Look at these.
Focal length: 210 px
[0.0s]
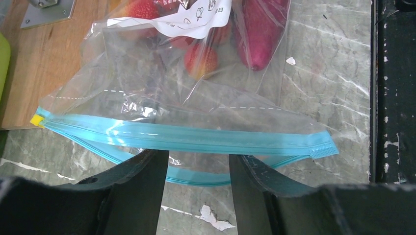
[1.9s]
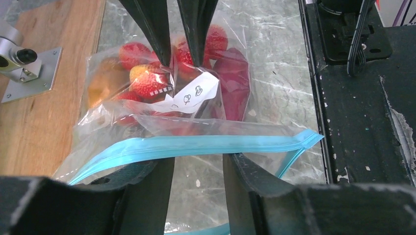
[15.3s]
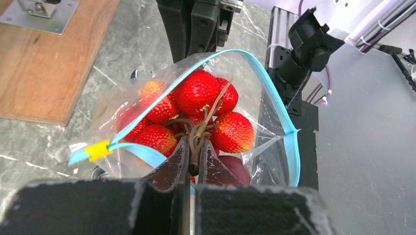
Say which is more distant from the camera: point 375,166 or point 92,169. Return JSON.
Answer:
{"answer": "point 375,166"}
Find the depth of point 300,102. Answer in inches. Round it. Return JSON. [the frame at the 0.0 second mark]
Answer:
{"answer_in": 8}
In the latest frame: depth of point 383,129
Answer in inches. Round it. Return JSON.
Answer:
{"answer_in": 19}
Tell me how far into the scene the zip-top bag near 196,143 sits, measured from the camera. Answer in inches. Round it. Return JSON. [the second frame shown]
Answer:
{"answer_in": 4}
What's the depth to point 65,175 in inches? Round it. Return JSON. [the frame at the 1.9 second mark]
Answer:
{"answer_in": 10}
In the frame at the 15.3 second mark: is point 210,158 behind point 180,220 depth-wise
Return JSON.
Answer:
{"answer": true}
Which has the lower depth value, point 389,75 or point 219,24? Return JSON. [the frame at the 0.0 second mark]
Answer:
{"answer": "point 219,24"}
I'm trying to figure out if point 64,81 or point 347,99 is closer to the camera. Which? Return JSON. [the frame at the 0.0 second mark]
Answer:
{"answer": "point 347,99"}
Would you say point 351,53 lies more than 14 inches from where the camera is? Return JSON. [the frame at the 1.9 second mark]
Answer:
{"answer": false}
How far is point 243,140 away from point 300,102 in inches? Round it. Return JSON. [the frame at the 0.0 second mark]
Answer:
{"answer_in": 5}
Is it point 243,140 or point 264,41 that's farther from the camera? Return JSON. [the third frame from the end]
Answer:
{"answer": "point 264,41"}
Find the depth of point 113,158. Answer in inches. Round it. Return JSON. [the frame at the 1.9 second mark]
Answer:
{"answer_in": 4}
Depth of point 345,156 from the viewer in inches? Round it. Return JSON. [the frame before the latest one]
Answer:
{"answer_in": 8}
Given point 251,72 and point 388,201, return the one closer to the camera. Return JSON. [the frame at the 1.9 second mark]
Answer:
{"answer": "point 388,201"}
